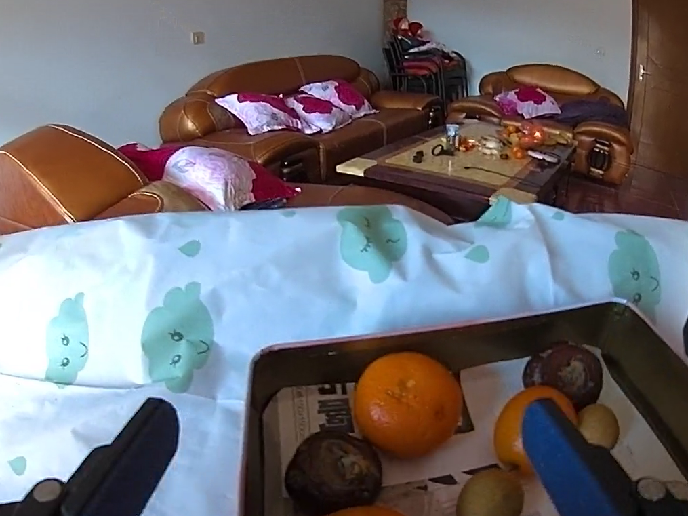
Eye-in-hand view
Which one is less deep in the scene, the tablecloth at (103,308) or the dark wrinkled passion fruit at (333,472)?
dark wrinkled passion fruit
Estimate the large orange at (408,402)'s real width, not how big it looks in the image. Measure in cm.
4.8
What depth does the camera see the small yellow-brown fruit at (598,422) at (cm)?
15.3
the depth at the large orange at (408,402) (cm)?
16.3
